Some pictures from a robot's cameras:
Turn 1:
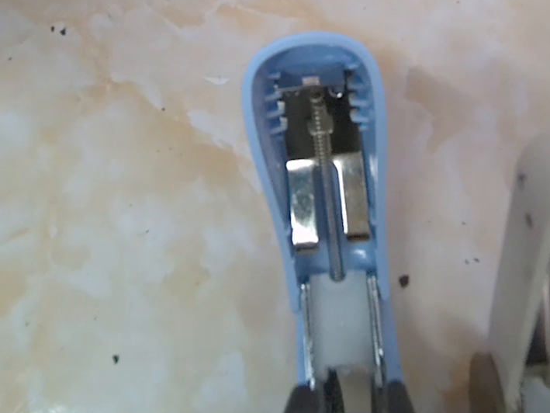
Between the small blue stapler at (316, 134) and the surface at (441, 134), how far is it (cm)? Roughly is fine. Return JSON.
{"estimate_cm": 5}
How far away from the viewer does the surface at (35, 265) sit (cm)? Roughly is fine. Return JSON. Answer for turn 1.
{"estimate_cm": 15}
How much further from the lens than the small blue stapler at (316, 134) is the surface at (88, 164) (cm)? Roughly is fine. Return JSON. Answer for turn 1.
{"estimate_cm": 5}
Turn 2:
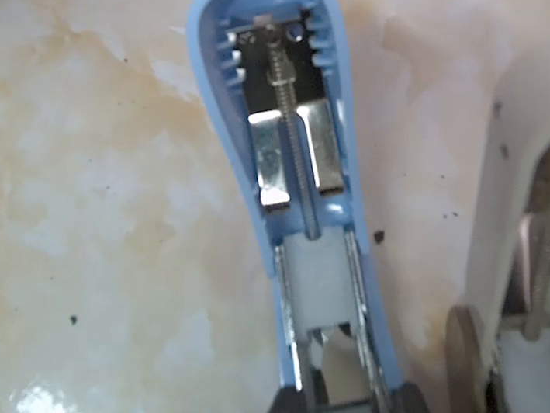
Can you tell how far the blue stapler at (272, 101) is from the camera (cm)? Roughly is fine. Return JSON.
{"estimate_cm": 10}
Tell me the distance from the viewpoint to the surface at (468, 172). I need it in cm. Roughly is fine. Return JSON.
{"estimate_cm": 13}
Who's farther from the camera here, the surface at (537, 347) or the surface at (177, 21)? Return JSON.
{"estimate": "surface at (177, 21)"}
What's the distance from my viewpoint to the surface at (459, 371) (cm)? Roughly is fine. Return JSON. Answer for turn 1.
{"estimate_cm": 13}
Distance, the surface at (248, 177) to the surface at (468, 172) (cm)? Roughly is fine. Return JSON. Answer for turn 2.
{"estimate_cm": 6}
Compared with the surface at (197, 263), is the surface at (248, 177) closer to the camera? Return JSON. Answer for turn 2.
{"estimate": true}
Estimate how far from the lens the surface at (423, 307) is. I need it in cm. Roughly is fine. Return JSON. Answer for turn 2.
{"estimate_cm": 12}
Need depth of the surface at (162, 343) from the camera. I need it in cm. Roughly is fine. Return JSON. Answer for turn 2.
{"estimate_cm": 13}
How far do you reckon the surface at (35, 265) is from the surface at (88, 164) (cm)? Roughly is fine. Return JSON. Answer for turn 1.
{"estimate_cm": 3}
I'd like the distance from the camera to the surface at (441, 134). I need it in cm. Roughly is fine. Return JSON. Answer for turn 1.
{"estimate_cm": 14}
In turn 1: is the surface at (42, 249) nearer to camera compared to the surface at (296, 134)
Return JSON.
{"estimate": false}
